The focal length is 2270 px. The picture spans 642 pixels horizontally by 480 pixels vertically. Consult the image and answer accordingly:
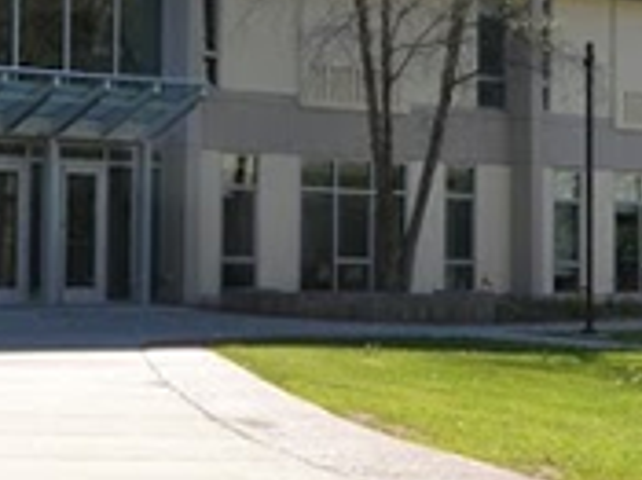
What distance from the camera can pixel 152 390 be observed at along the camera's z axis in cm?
1614

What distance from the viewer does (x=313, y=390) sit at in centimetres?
1674

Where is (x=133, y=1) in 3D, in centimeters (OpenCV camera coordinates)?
(-314, -397, 3768)

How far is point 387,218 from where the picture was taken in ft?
125

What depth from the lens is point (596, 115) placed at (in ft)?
141

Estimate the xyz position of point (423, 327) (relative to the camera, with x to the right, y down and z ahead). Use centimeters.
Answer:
(145, 127, 3275)

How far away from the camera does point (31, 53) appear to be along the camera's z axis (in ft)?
119

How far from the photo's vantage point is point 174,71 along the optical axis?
123ft

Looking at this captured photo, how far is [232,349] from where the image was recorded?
931 inches

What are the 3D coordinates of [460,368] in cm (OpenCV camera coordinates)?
(130, 121, 2147)

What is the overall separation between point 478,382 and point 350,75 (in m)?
20.9

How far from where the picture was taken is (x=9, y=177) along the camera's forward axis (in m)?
35.8

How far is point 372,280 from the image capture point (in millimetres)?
39018

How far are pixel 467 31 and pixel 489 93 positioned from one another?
12.3 feet
